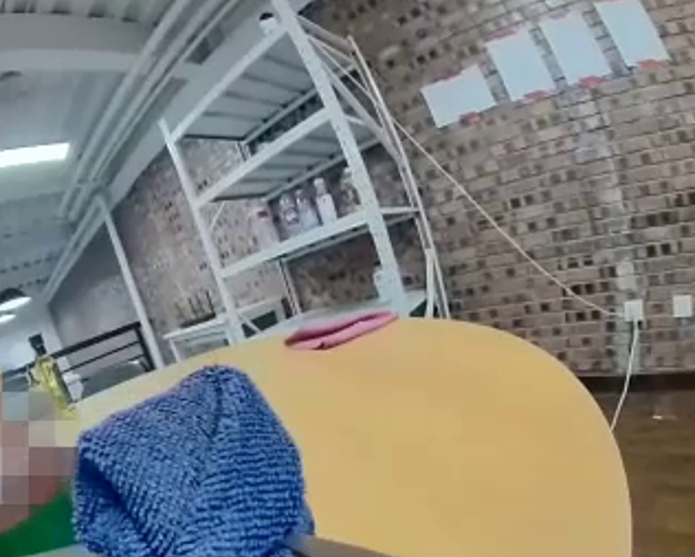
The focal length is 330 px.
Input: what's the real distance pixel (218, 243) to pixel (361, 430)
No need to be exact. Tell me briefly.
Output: Just about 8 feet.
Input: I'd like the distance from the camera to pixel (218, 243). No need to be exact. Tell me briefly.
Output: Around 8 feet.
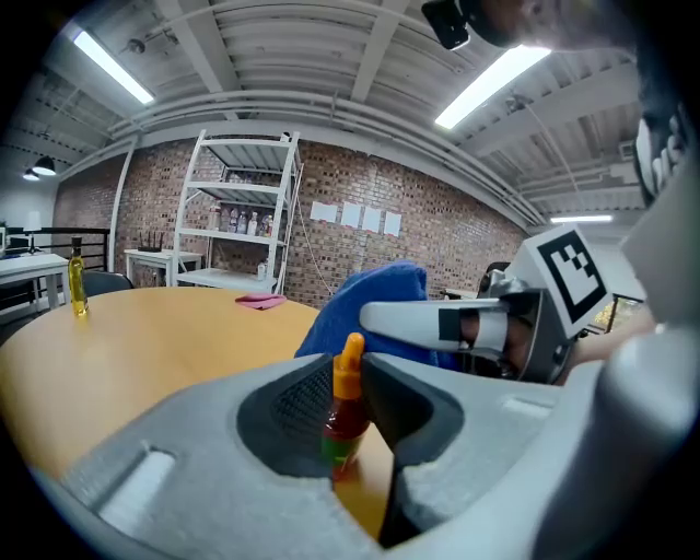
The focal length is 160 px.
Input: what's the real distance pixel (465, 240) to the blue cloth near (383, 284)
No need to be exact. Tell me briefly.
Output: Just about 10 feet.
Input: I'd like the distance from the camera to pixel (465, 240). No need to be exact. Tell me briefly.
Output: Around 8 feet.
